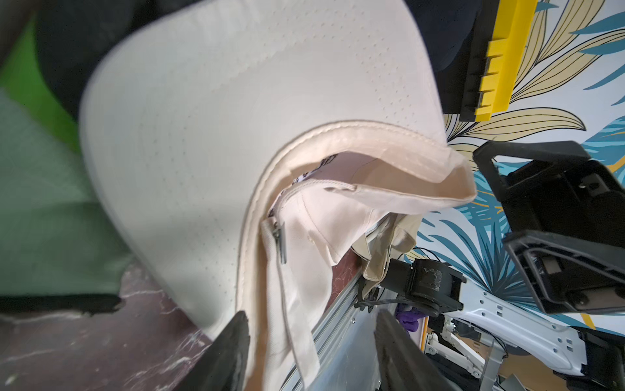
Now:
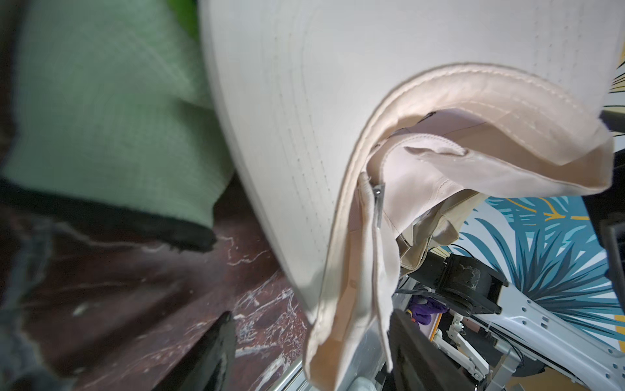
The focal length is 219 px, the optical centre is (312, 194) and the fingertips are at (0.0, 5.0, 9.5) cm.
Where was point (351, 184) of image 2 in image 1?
[252, 230]
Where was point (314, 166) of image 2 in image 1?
[208, 224]
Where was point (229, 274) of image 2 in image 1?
[164, 322]
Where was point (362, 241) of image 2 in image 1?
[266, 278]
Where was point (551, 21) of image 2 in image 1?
[385, 88]
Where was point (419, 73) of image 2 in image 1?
[300, 134]
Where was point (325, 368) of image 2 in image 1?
out of view
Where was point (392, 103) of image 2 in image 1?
[281, 160]
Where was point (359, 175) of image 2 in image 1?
[259, 222]
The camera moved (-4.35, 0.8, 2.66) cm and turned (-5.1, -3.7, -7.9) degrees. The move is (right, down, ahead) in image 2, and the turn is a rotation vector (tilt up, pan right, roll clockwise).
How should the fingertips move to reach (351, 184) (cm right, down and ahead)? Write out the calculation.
Match in image 1: (252, 230)
Lens distortion: small
Corrected for the turn = (252, 230) rotated by (5.1, 3.7, 7.9) degrees = (264, 202)
Shift in x = 264 - 351 = -87 px
Pixels from centre = 264 - 312 = -48 px
Depth = (focal length * move right - pixels from centre * move ahead) / shift = (219 * (-4.35) - (-48) * 2.66) / (-87) = (-952.65 - (-127.68)) / (-87) = -824.97 / (-87) = 9.5 cm
Right of the camera = (x - centre x) * depth / focal length = (351 - 312) * 9.5 / 219 = 1.7 cm
Down from the camera = (y - centre y) * depth / focal length = (184 - 194) * 9.5 / 219 = -0.4 cm
From the fingertips = (right, down, depth) - fingertips = (1.7, -0.4, 9.5) - (0.0, 5.0, 9.5) = (1.7, -5.4, 0.0) cm
Between the fingers? no
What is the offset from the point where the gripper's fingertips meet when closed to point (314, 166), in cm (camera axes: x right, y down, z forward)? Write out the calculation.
Match in image 1: (208, 224)
Lens distortion: small
Corrected for the turn = (208, 224) rotated by (5.1, 3.7, 7.9) degrees = (224, 191)
Shift in x = 224 - 314 = -90 px
Pixels from centre = 224 - 312 = -88 px
Depth = (focal length * move right - pixels from centre * move ahead) / shift = (219 * (-4.35) - (-88) * 2.66) / (-90) = (-952.65 - (-234.08)) / (-90) = -718.57 / (-90) = 8.0 cm
Right of the camera = (x - centre x) * depth / focal length = (314 - 312) * 8.0 / 219 = 0.1 cm
Down from the camera = (y - centre y) * depth / focal length = (166 - 194) * 8.0 / 219 = -1.0 cm
From the fingertips = (right, down, depth) - fingertips = (0.1, -1.0, 8.0) - (0.0, 5.0, 9.5) = (0.1, -6.0, -1.5) cm
Between the fingers? no
